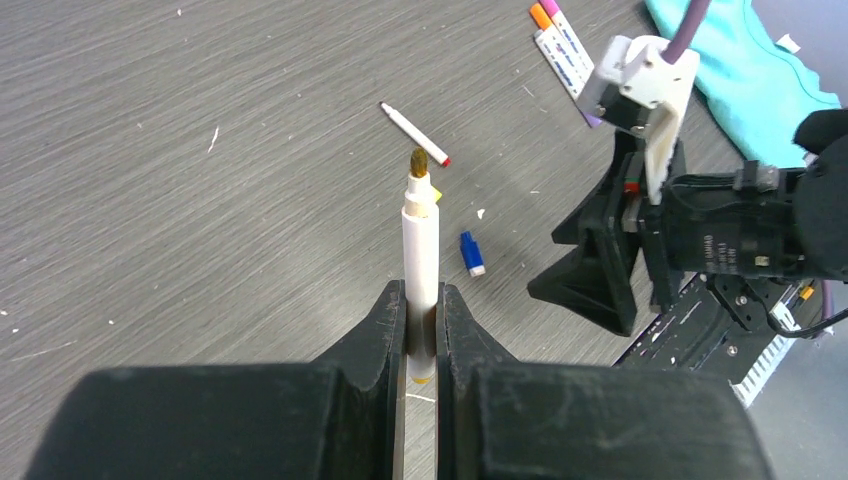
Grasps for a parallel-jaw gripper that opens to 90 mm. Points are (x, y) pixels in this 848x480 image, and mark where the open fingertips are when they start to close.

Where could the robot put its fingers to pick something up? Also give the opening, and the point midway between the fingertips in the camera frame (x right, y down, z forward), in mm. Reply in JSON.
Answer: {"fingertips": [[451, 259], [486, 251]], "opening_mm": 35, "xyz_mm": [41, 11, 391]}

